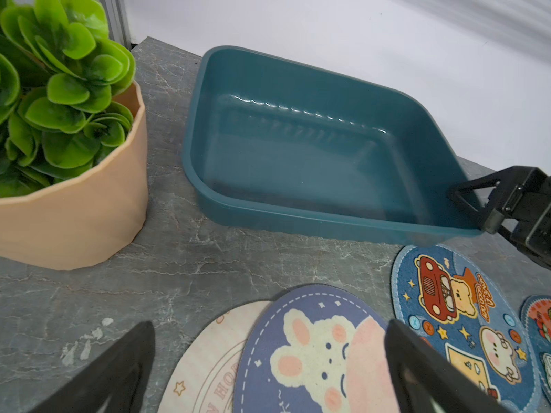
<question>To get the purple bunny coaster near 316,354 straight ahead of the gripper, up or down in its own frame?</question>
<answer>down</answer>
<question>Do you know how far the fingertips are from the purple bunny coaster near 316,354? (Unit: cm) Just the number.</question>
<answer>15.2</answer>
